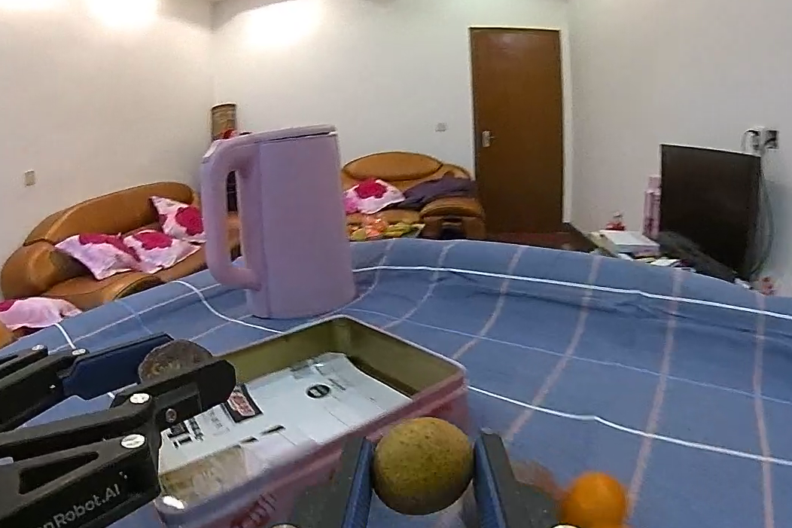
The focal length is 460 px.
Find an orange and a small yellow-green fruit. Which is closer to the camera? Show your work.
Orange: pixel (595, 501), depth: about 20.0 cm
Small yellow-green fruit: pixel (423, 460), depth: about 10.9 cm
Comparison: 10.9 < 20.0
Answer: small yellow-green fruit
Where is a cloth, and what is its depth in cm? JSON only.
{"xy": [419, 195], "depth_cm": 356.6}
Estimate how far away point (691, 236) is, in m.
1.701
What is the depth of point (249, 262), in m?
0.499
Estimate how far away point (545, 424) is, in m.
0.308
